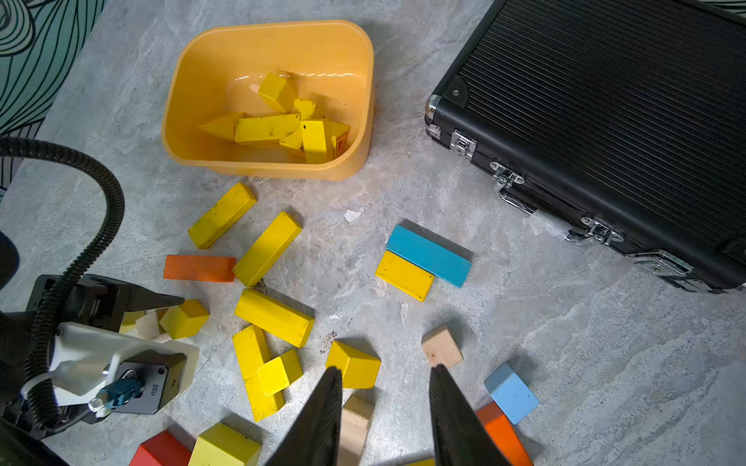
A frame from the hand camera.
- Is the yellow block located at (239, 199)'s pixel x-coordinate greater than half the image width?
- No.
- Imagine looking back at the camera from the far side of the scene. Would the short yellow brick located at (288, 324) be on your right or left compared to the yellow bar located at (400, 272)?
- Right.
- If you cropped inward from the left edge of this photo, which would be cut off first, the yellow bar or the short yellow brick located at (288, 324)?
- The short yellow brick.
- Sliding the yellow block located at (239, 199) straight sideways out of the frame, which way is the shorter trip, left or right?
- Left.
